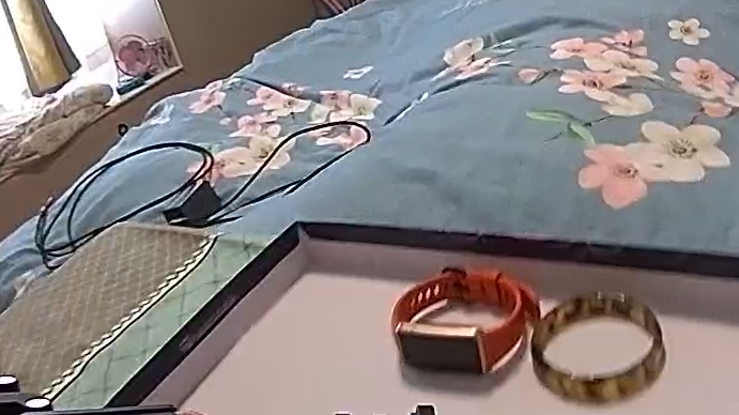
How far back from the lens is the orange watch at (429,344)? Around 304mm.
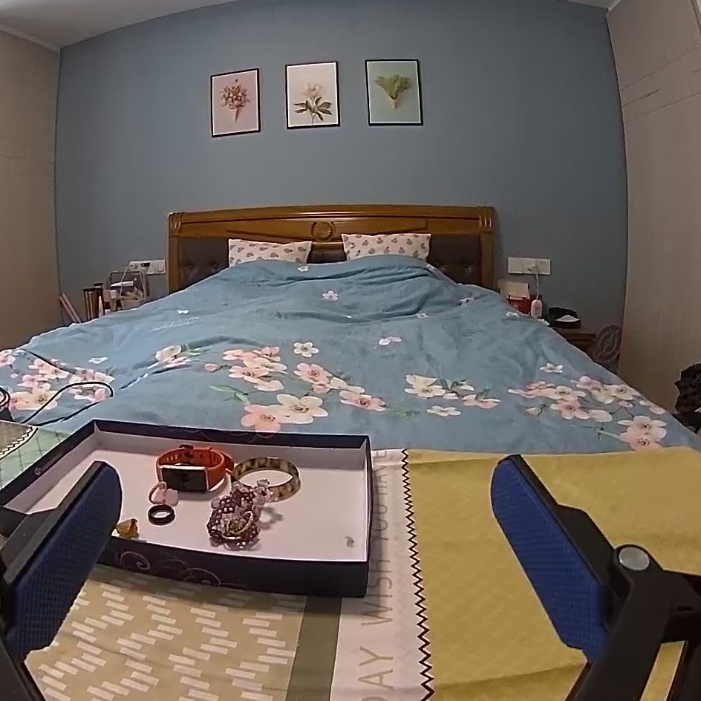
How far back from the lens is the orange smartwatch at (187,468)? Around 379mm.
